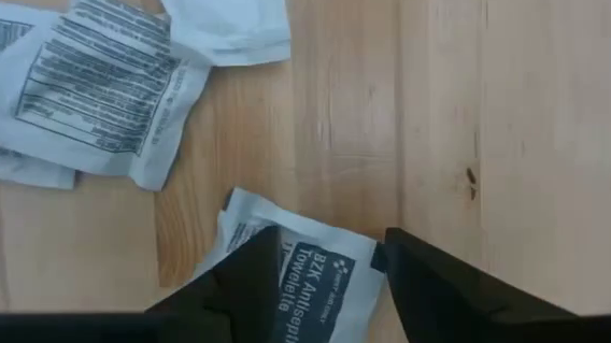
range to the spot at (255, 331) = 7.4 centimetres
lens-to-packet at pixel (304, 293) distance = 9.6 centimetres
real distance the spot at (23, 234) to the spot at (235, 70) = 6.8 centimetres
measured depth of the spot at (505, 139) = 10.0 centimetres
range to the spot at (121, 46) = 7.9 centimetres
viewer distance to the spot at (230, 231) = 9.2 centimetres
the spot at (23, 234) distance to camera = 8.6 centimetres
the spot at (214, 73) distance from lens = 8.8 centimetres
